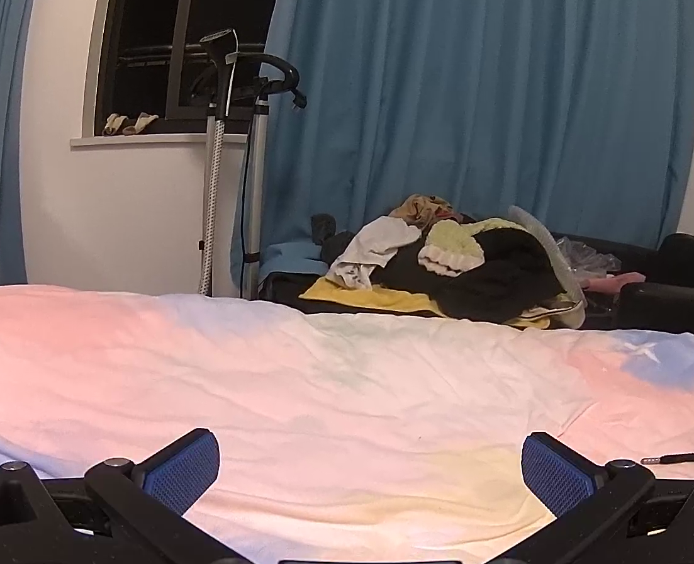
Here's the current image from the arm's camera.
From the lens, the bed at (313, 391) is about 18.0 inches away.
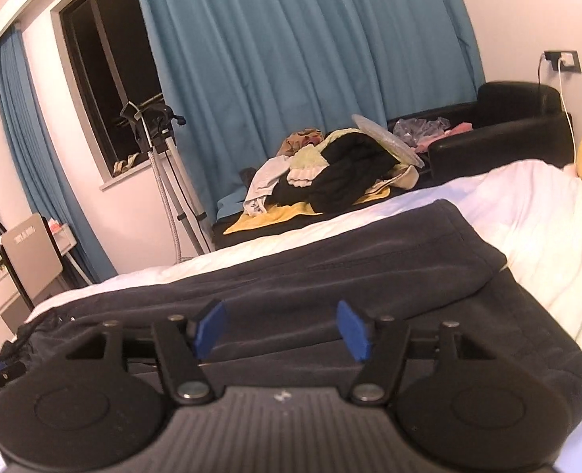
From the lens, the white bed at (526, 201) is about 15.0 inches away.
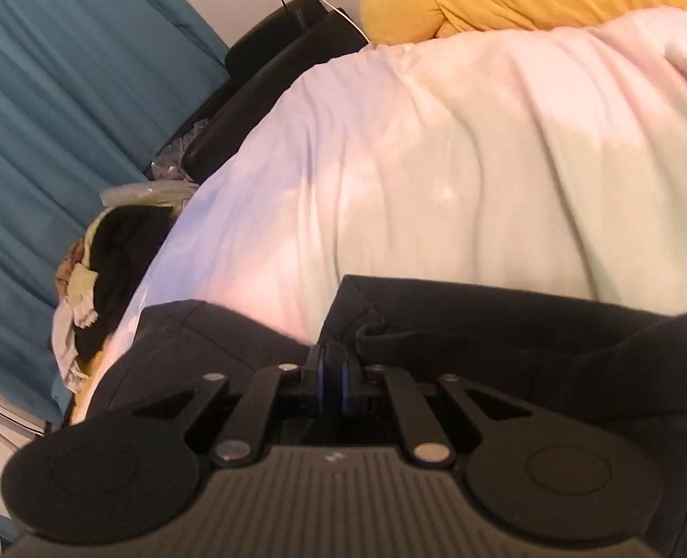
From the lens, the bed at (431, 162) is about 7.5 inches away.
